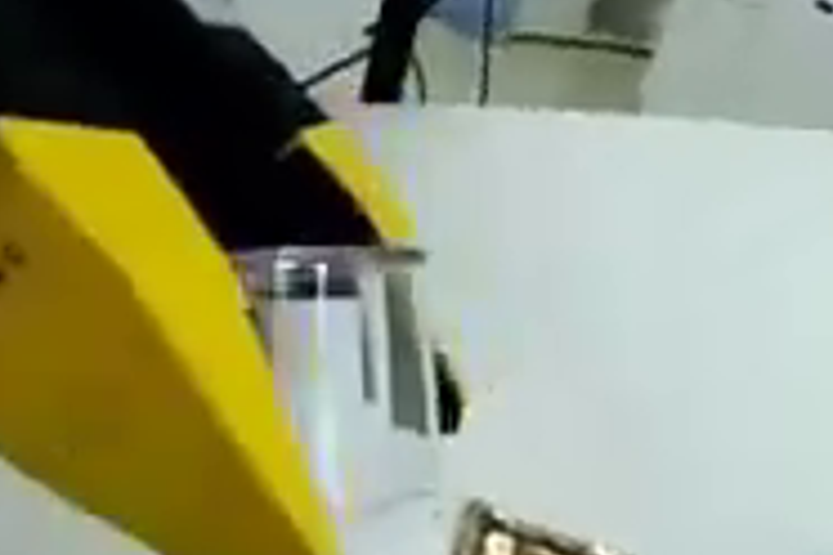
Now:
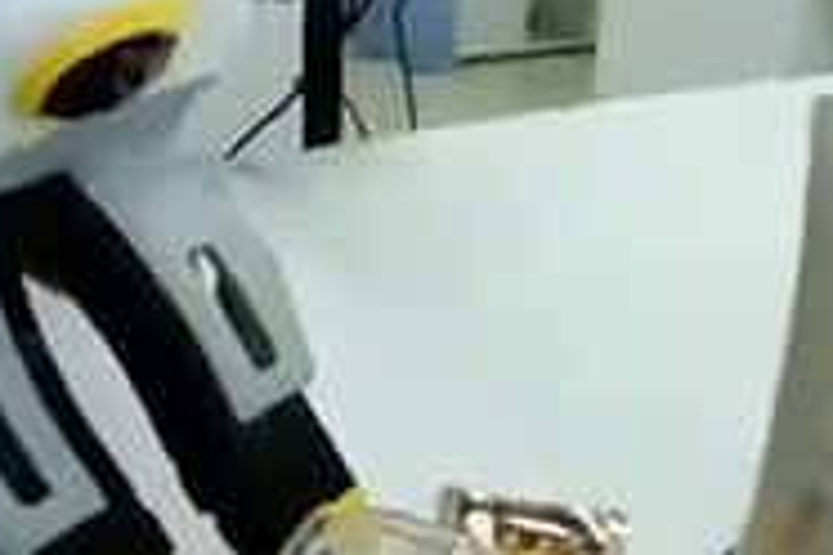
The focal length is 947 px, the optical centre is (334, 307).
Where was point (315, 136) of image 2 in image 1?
[375, 91]
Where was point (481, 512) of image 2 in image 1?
[503, 534]
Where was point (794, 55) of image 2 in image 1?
out of view
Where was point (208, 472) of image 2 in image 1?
moved
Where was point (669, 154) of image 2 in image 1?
[730, 186]
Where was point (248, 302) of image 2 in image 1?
moved
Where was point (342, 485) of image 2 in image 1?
moved
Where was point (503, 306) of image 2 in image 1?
[551, 311]
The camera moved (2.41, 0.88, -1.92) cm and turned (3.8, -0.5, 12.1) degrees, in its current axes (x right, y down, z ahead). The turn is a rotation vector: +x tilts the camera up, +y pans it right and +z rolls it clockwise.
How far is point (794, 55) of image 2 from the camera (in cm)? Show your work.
In image 1: out of view, so can't triangulate
Depth ≈ 237.9 cm
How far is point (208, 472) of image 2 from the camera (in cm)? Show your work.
In image 1: it moved, so can't triangulate
Depth ≈ 17.9 cm
